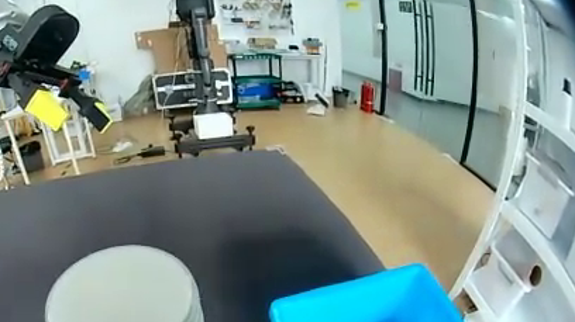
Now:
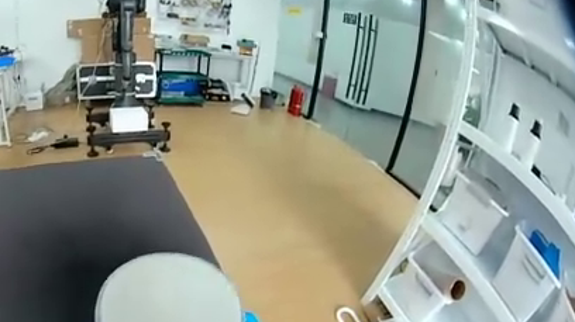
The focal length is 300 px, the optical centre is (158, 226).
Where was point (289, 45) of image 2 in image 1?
[353, 40]
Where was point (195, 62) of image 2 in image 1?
[266, 65]
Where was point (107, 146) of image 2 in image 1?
[195, 153]
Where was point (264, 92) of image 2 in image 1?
[336, 90]
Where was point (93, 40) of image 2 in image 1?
[167, 49]
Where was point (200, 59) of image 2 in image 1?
[271, 62]
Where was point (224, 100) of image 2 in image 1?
[299, 102]
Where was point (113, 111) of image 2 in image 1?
[197, 118]
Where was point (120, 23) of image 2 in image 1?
[193, 30]
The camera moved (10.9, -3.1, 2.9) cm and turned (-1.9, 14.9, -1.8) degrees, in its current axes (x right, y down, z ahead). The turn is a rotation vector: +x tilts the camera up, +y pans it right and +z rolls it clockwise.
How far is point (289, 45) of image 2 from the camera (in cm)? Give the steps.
Same point in image 1: (353, 40)
Lens distortion: too large to triangulate
Estimated depth ≈ 362.0 cm
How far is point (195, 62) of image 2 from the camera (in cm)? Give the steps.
Same point in image 1: (266, 65)
Lens distortion: too large to triangulate
Estimated depth ≈ 367.8 cm
